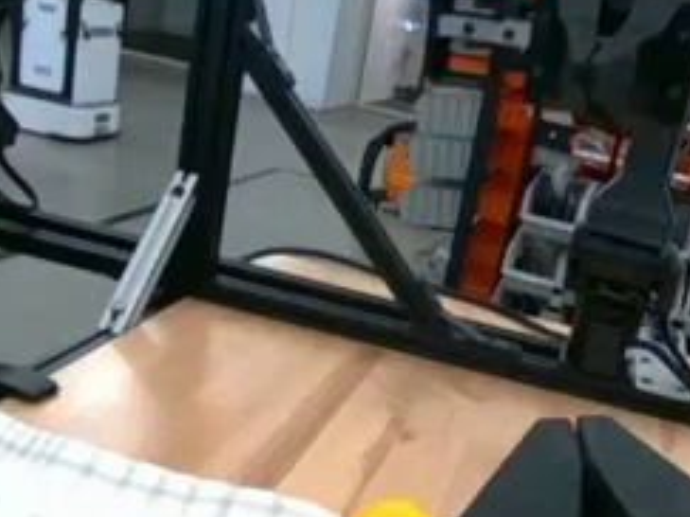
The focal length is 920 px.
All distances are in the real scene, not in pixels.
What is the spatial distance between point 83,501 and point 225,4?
0.408m

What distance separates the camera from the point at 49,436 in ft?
1.652

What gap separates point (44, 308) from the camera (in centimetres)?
255.7

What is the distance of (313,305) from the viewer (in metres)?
0.766

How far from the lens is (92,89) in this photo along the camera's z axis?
12.998 feet

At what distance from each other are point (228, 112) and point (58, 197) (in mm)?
2631

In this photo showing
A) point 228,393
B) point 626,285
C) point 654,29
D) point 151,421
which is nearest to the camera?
point 654,29

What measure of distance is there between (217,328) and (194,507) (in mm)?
271

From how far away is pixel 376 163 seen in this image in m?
3.784

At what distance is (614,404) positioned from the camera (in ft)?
2.308

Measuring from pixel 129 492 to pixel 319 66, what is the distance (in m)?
4.462

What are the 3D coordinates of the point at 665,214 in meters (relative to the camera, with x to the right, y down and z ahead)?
(0.247, -0.034, 0.679)

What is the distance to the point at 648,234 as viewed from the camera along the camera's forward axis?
0.684 metres

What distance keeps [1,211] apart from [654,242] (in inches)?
21.79

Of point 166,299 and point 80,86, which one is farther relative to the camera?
point 80,86

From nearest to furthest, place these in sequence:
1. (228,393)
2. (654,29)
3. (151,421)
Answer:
(654,29)
(151,421)
(228,393)

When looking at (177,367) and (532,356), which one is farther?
(532,356)

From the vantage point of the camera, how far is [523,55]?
0.432 metres

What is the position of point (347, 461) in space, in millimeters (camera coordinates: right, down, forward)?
(3, 122, 554)

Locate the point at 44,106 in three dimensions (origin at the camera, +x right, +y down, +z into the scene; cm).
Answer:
(-119.6, -61.1, 396.2)

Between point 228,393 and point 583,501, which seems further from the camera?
point 228,393

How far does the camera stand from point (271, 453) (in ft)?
1.809

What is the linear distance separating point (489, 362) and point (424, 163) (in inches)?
73.35
